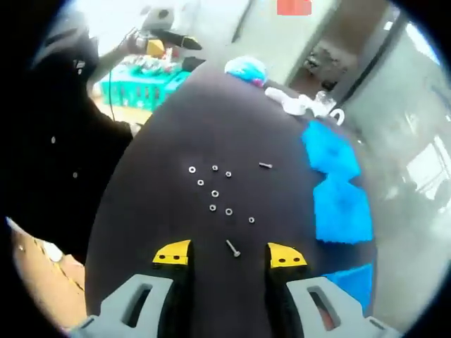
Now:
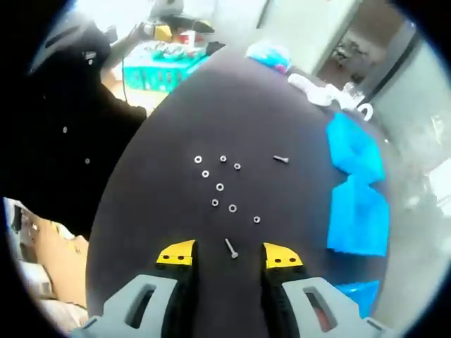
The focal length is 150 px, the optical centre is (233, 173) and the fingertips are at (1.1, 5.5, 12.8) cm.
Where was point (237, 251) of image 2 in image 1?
[238, 250]
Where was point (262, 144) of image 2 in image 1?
[248, 153]
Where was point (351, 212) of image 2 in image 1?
[335, 206]
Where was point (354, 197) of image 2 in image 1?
[335, 193]
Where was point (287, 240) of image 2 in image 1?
[280, 236]
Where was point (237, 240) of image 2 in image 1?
[236, 240]
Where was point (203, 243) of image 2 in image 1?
[201, 244]
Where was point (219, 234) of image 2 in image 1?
[218, 235]
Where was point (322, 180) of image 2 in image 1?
[303, 181]
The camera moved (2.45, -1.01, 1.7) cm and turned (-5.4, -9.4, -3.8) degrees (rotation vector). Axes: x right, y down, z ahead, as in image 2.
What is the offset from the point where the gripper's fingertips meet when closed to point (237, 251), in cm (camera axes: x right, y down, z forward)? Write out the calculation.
Match in image 1: (238, 250)
Lens distortion: small
Corrected for the turn = (238, 250) rotated by (5.4, 9.4, 3.8) degrees = (258, 235)
Disparity in x = 258 - 237 = 21 px
Pixels from centre = 258 - 233 = 25 px
Depth = (focal length * move right - pixels from centre * move ahead) / disparity = (150 * 2.45 - 25 * 1.7) / 21 = (367.5 - 42.5) / 21 = 325 / 21 = 15.5 cm
Right of the camera: about 0.5 cm
Down from the camera: about 9.0 cm
Offset = (right, down, depth) - fingertips = (0.5, 9.0, 15.5) - (1.1, 5.5, 12.8) = (-0.6, 3.5, 2.7) cm
Between the fingers? no
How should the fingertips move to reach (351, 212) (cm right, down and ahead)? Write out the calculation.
Match in image 1: (335, 206)
Lens distortion: too large to triangulate
Estimated depth: about 15.7 cm
Right of the camera: about 16.9 cm
Down from the camera: about 5.5 cm
Offset = (right, down, depth) - fingertips = (16.9, 5.5, 15.7) - (1.1, 5.5, 12.8) = (15.8, 0.0, 2.9) cm
Between the fingers? no
